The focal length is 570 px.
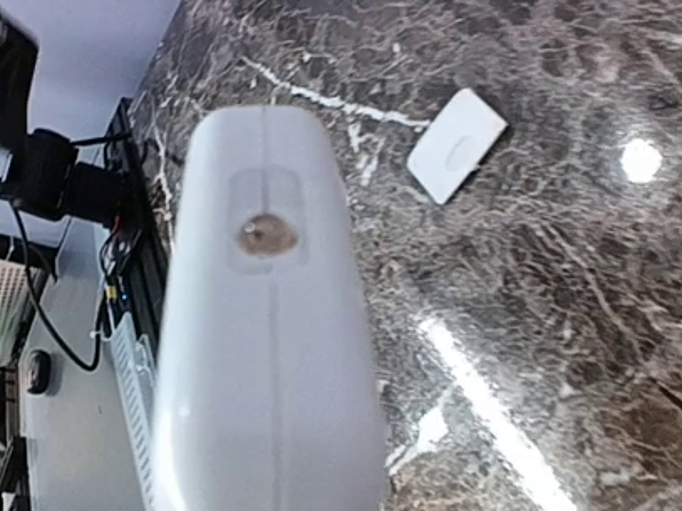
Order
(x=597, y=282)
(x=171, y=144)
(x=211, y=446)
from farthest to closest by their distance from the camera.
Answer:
(x=171, y=144) → (x=597, y=282) → (x=211, y=446)

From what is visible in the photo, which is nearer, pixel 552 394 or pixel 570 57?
pixel 552 394

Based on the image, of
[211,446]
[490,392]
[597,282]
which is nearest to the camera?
[211,446]

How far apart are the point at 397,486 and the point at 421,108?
0.605 ft

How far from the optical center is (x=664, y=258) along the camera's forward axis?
179 millimetres

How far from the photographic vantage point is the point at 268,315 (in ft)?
0.164

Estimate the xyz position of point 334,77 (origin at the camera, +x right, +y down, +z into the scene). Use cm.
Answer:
(-0.3, -11.2, 35.3)

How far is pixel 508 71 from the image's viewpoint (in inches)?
9.76

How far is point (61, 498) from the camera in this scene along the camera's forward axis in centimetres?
58.8

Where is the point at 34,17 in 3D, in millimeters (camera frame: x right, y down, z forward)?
(-384, -305, 613)

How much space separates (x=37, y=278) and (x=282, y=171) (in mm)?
1003

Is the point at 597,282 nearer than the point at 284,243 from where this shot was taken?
No

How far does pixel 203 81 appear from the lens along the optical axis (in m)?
0.522

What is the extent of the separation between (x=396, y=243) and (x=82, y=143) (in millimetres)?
527

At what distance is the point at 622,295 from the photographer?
7.42 inches

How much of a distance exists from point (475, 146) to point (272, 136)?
0.200 m

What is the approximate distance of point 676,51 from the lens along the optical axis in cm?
18.5

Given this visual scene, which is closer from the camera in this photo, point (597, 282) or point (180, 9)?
point (597, 282)

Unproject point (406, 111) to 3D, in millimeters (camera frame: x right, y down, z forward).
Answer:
(36, -75, 297)

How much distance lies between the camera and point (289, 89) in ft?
1.295

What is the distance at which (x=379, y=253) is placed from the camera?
290mm

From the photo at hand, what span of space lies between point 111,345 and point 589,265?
0.485 meters

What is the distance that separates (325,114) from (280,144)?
29.6 centimetres
